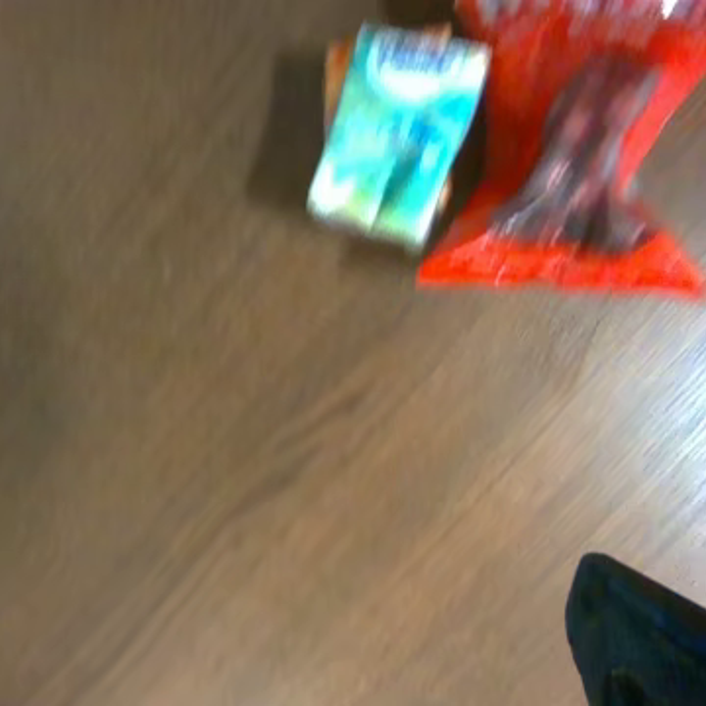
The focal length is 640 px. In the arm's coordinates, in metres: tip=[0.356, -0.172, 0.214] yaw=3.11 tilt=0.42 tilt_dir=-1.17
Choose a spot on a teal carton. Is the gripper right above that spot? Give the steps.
Teal carton: pixel (416, 71)
Spot straight below the gripper: (346, 400)
Offset right in the image ≈ 0.030 m
Offset up in the image ≈ 0.138 m
Image right, in the arm's axes = (cos(yaw), sin(yaw)) = (cos(3.11), sin(3.11)) = (-1.000, 0.032)
Image up, in the arm's axes = (-sin(yaw), cos(yaw)) = (-0.032, -1.000)
Move = offset right * image right + offset up * image up = 0.030 * (-1.000, 0.032) + 0.138 * (-0.032, -1.000) = (-0.034, -0.137) m
Target = tip + move = (0.356, -0.172) + (-0.034, -0.137) = (0.322, -0.309) m
Distance to move = sqrt((-0.034)^2 + (-0.137)^2) = 0.141 m
Lined up (within 0.02 m)? 0.141 >= 0.02, so no
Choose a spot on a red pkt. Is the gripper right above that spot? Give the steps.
Red pkt: pixel (601, 67)
Spot straight below the gripper: (346, 400)
Offset right in the image ≈ 0.098 m
Offset up in the image ≈ 0.137 m
Image right, in the arm's axes = (cos(yaw), sin(yaw)) = (cos(3.11), sin(3.11)) = (-1.000, 0.032)
Image up, in the arm's axes = (-sin(yaw), cos(yaw)) = (-0.032, -1.000)
Move = offset right * image right + offset up * image up = 0.098 * (-1.000, 0.032) + 0.137 * (-0.032, -1.000) = (-0.102, -0.134) m
Target = tip + move = (0.356, -0.172) + (-0.102, -0.134) = (0.254, -0.306) m
Distance to move = sqrt((-0.102)^2 + (-0.134)^2) = 0.168 m
Lined up (within 0.02 m)? 0.168 >= 0.02, so no
